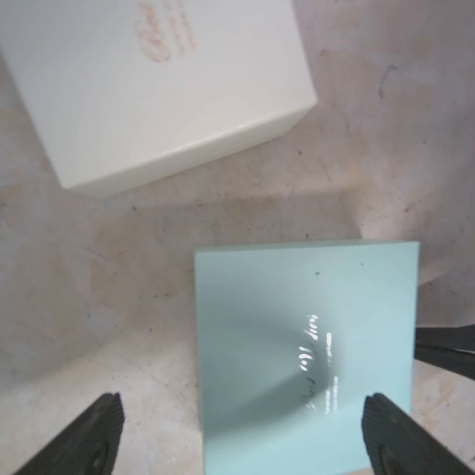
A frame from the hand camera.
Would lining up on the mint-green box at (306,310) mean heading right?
Yes.
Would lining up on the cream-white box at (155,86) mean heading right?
No.
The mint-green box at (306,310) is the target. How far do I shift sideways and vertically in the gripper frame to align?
It's 2.7 centimeters to the right and 2.5 centimeters up in the gripper's frame.
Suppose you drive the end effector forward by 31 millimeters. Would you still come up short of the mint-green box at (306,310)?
No.
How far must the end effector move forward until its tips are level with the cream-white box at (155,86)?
3.5 centimeters more.
